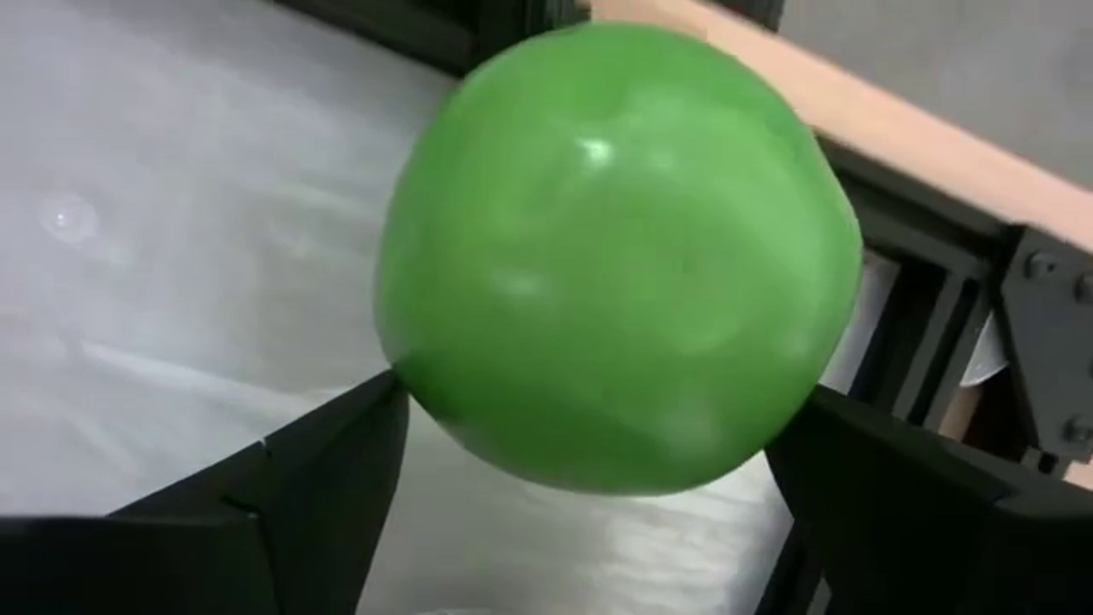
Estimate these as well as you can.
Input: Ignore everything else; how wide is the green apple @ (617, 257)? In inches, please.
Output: 2.8 in
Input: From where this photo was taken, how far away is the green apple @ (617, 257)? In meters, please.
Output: 0.073 m
